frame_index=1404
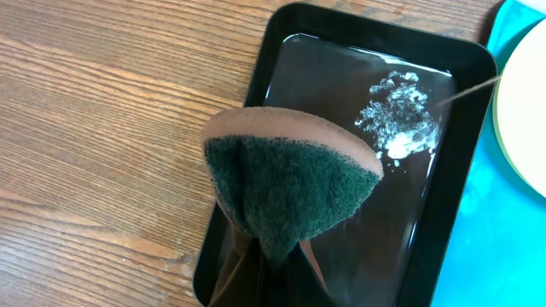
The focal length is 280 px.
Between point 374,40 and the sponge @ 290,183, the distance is 22.2 centimetres.
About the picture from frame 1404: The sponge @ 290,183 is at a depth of 7.7 centimetres.
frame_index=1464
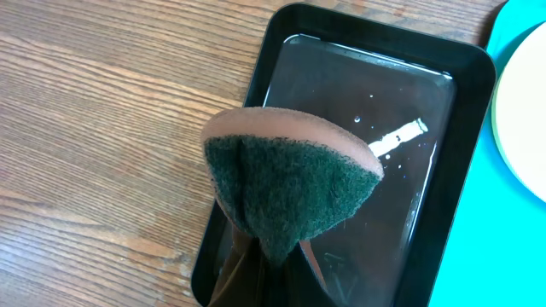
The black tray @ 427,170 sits 25.5 centimetres from the camera.
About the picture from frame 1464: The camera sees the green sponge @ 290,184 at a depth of 7.8 centimetres.
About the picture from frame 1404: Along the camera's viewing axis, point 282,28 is 25.6 centimetres out.
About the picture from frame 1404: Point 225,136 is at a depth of 7.8 centimetres.
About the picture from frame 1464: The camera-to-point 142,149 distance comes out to 28.4 centimetres.
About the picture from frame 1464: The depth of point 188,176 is 27.8 centimetres.
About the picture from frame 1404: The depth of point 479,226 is 24.7 centimetres.
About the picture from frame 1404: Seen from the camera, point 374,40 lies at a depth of 24.9 centimetres.
